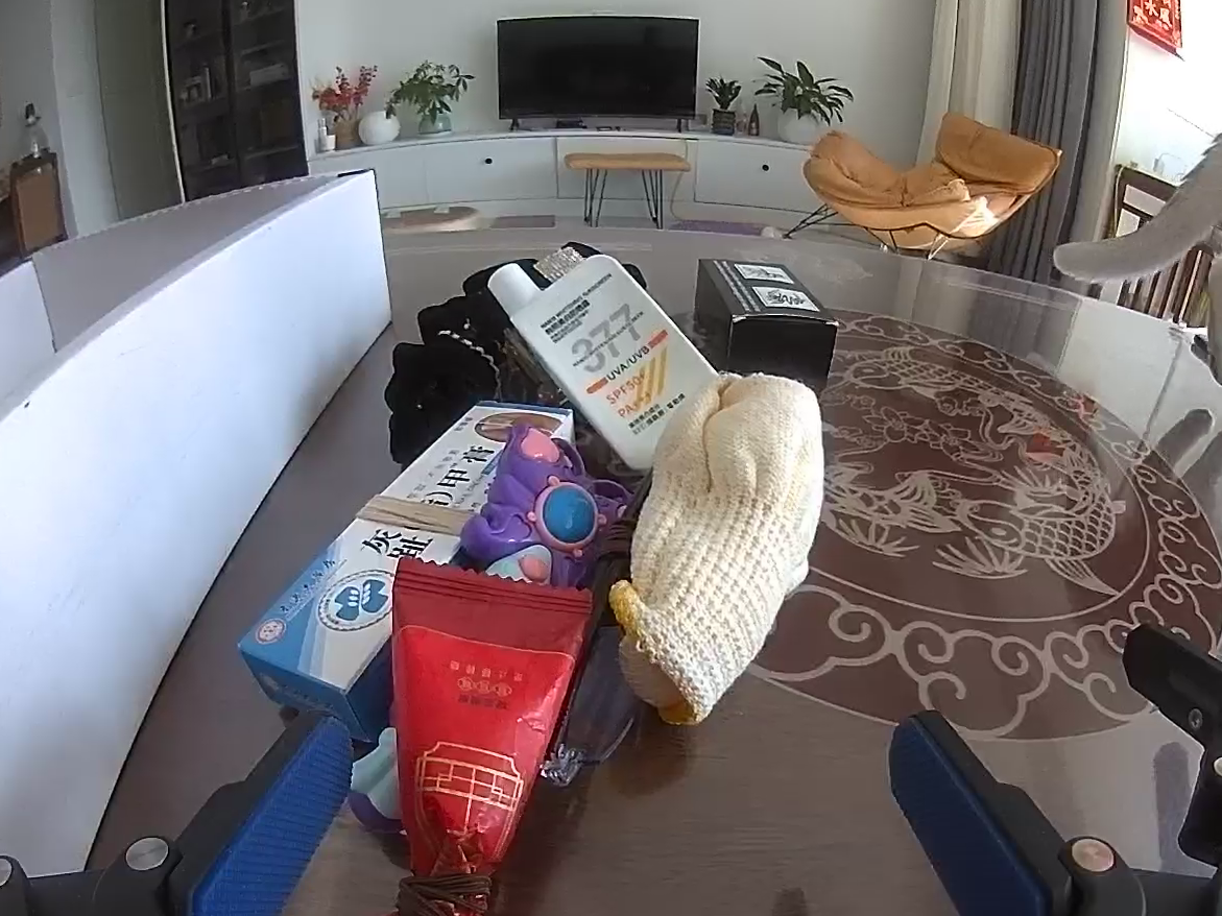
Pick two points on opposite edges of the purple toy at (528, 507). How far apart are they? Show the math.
Physical size ~ 3.2 cm
Edges: (490, 484), (591, 546)
Size in pixels = sqrt((591 - 490)**2 + (546 - 484)**2) = 119 px
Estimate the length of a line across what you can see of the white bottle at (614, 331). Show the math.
Physical size ~ 4.7 cm
Edges: (557, 382), (652, 299)
Size in pixels = sqrt((652 - 557)**2 + (382 - 299)**2) = 126 px
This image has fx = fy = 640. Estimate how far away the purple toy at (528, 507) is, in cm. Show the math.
Distance = focal length * physical size / size in pixels = 640 * 3.2 / 119 = 17.2 cm
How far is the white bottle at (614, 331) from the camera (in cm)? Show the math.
Distance = focal length * physical size / size in pixels = 640 * 4.7 / 126 = 23.9 cm
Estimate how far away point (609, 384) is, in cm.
22.4
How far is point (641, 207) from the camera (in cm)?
250.9
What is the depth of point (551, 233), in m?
0.520
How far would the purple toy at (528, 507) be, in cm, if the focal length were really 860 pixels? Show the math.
Distance = focal length * physical size / size in pixels = 860 * 3.2 / 119 = 23.1 cm
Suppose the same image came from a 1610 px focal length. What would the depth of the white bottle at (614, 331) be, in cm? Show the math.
Distance = focal length * physical size / size in pixels = 1610 * 4.7 / 126 = 60.1 cm
